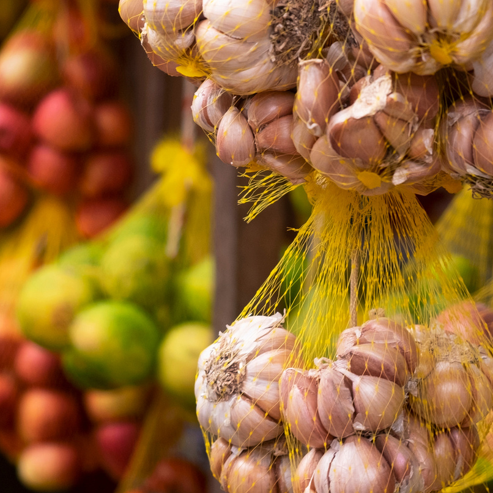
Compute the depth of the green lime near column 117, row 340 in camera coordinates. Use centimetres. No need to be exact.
Roughly 106 centimetres
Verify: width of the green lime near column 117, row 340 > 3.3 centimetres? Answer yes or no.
Yes
